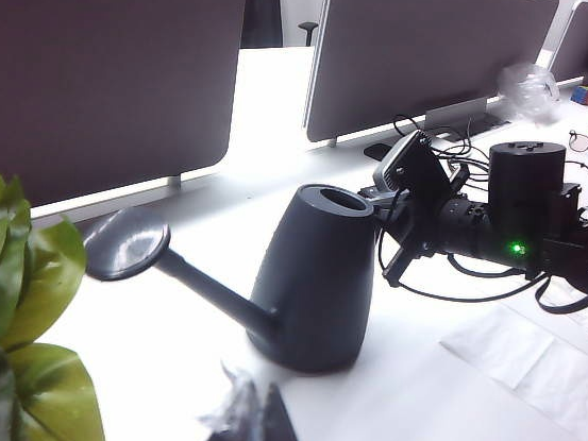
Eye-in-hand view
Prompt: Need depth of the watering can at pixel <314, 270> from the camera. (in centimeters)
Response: 46.6 cm.

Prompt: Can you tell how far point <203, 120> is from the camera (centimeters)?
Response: 76.9 cm.

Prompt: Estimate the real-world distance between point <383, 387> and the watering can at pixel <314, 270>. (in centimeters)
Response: 15.5 cm.

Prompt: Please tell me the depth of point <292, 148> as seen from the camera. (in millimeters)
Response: 1020 mm.

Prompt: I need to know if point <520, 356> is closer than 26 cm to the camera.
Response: No.

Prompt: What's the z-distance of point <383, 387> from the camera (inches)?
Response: 20.2 in.

